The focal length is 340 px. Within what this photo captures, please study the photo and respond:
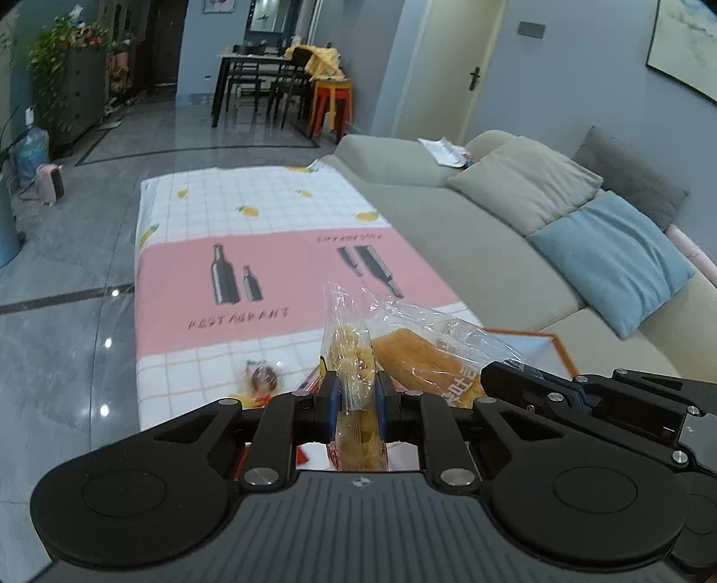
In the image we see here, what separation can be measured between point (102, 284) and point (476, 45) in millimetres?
3106

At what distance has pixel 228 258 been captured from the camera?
598mm

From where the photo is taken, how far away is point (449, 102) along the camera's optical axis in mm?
2460

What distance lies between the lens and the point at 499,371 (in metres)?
0.14

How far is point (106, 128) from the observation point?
2.35 meters

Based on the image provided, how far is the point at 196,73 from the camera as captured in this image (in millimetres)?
3319

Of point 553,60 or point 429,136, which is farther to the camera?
point 429,136

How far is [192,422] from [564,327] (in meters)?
0.78

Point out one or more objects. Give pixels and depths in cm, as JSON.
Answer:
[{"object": "tablecloth", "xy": [269, 251], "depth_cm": 64.2}]

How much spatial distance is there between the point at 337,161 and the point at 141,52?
4721mm

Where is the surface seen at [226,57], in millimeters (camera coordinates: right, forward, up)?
(-1208, 2272, 2208)

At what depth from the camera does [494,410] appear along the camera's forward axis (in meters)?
0.09

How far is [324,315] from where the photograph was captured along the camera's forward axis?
21.37 inches

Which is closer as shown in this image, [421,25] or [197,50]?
[421,25]

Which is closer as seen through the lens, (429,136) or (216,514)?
(216,514)

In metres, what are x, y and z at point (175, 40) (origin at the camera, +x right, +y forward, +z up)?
(-2.694, 3.206, 3.804)

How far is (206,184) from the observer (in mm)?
811

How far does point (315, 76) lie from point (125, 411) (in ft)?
9.19
